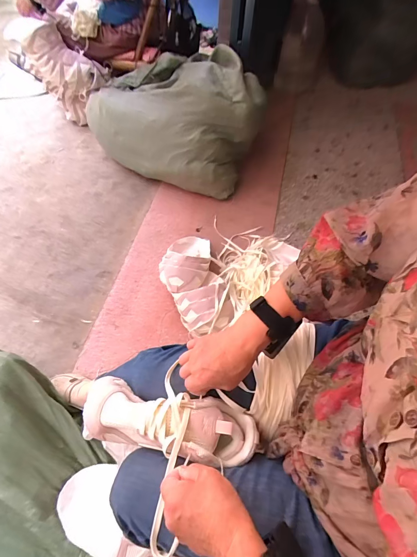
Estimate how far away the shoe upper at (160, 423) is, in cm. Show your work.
Edge pixels: (83, 405), (258, 443)
Physical span ≈ 25.1 cm
Apparent span = √((258 - 83)² + (443 - 405)²) = 179 px
Focal length ≈ 300 px
Distance from the camera = focal length · physical span / apparent span = 300 · 25.1 / 179 = 42.1 cm
